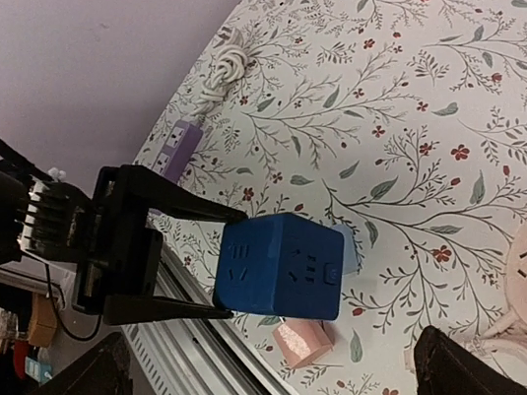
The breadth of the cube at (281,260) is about 5.6 centimetres.
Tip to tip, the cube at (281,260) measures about 7.9 centimetres.
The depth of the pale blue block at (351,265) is 30.6 centimetres.
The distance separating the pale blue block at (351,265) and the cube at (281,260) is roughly 15.1 centimetres.
